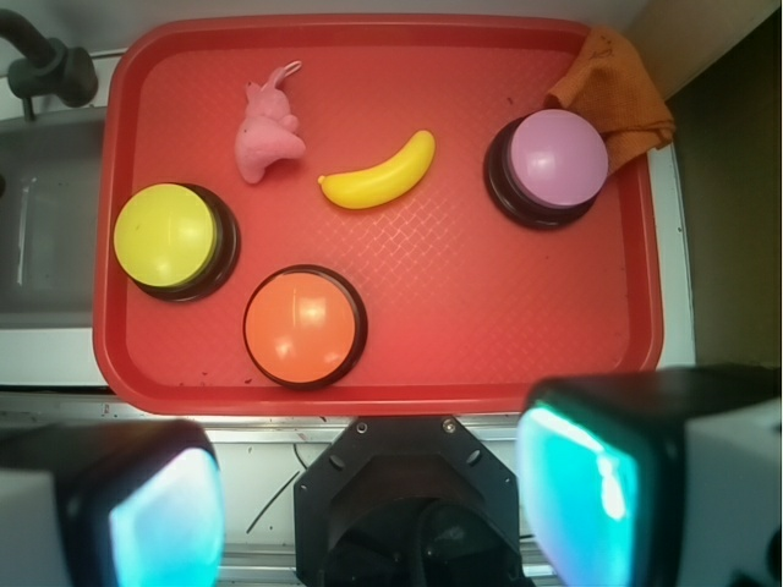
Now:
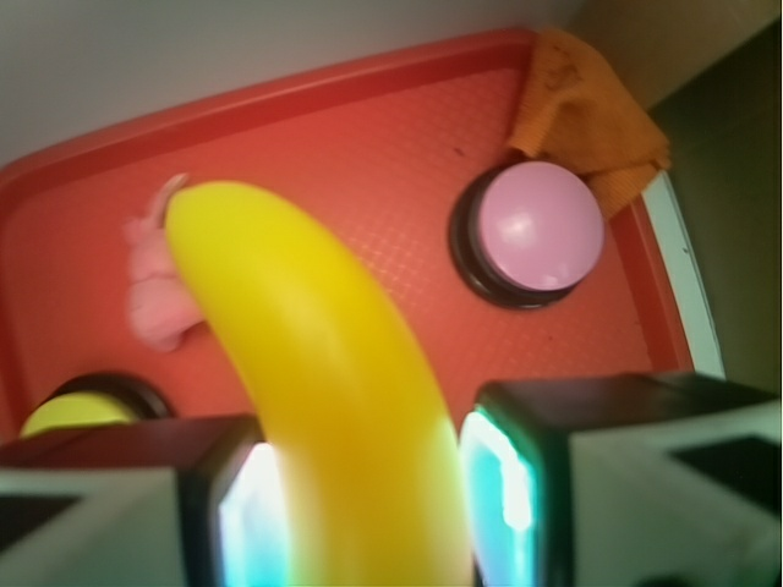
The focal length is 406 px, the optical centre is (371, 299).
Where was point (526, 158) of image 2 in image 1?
[560, 106]
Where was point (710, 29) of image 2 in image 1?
[712, 34]
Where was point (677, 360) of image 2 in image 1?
[650, 307]
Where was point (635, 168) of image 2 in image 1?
[642, 132]
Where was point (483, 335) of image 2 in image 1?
[495, 241]
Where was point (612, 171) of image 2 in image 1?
[624, 132]
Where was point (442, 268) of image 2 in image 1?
[475, 181]
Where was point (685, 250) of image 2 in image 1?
[680, 229]
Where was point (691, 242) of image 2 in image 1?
[686, 224]
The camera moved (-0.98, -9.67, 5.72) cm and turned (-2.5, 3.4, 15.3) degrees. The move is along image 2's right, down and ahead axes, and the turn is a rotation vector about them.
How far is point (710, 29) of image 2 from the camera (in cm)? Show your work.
In image 1: (712, 34)
Lens distortion: too large to triangulate
Depth ≈ 16.0 cm
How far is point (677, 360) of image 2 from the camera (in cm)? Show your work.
In image 1: (650, 307)
Lens distortion: too large to triangulate
Depth ≈ 24.0 cm
